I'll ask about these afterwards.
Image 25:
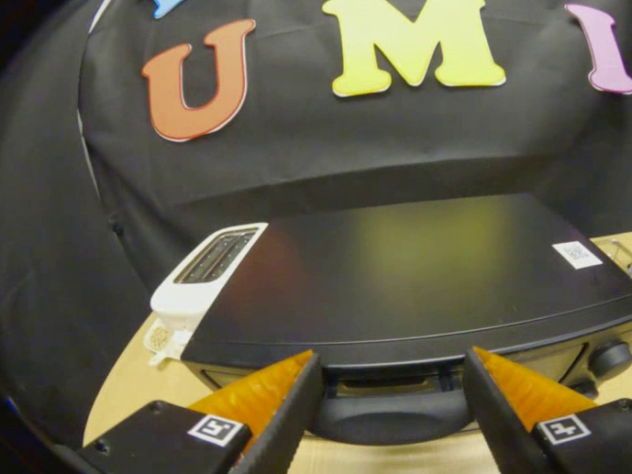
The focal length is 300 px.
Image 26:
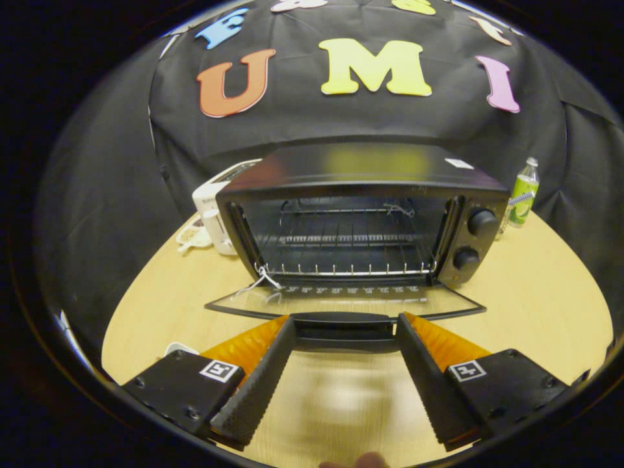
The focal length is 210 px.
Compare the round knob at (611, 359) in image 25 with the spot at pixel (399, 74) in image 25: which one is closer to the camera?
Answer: round knob at (611, 359) in image 25
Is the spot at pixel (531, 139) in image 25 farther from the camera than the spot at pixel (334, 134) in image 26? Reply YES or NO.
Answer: NO
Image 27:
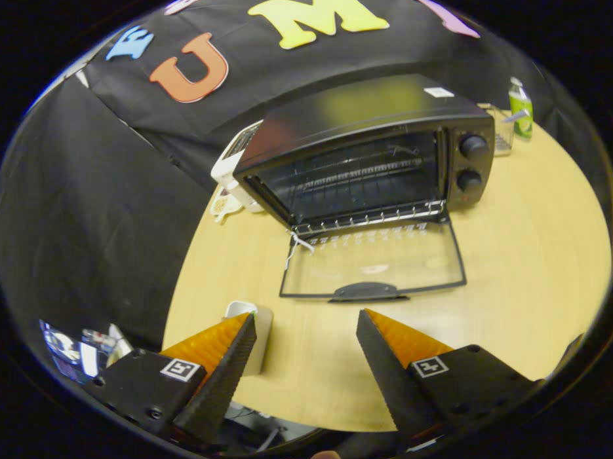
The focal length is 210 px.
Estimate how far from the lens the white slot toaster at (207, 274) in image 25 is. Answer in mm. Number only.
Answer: 336
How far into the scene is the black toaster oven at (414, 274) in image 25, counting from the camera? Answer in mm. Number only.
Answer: 200
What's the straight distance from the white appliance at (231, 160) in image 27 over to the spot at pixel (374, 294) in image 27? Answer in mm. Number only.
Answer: 373
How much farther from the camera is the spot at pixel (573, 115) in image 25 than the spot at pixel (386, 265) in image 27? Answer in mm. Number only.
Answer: 107
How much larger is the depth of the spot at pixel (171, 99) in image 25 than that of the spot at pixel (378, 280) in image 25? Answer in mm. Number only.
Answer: 343
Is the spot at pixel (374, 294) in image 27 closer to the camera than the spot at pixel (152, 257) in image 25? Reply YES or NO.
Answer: YES
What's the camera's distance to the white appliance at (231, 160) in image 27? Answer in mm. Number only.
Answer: 381
